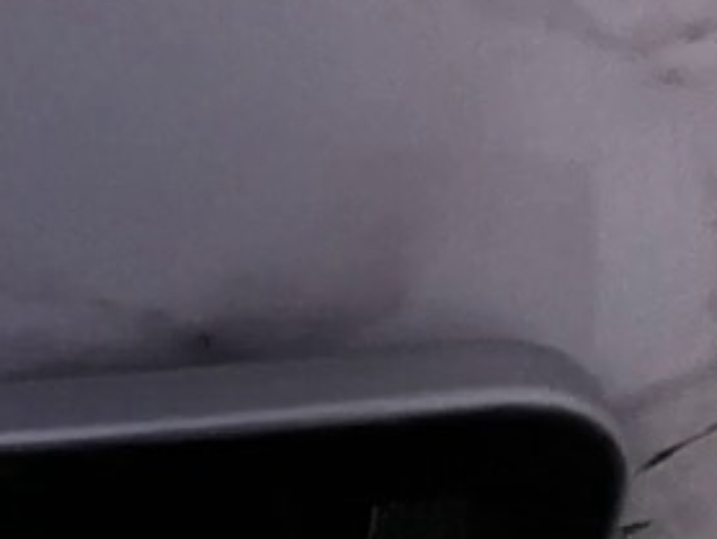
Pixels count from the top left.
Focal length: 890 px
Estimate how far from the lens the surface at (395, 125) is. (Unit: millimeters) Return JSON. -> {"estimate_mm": 64}
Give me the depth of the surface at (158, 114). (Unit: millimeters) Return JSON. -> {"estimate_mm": 60}
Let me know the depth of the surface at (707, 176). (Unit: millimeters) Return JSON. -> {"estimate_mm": 71}
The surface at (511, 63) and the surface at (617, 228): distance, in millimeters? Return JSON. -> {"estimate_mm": 17}
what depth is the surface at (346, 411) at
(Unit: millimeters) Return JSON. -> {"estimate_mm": 63}
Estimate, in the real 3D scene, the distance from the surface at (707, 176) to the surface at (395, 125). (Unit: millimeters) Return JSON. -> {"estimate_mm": 28}
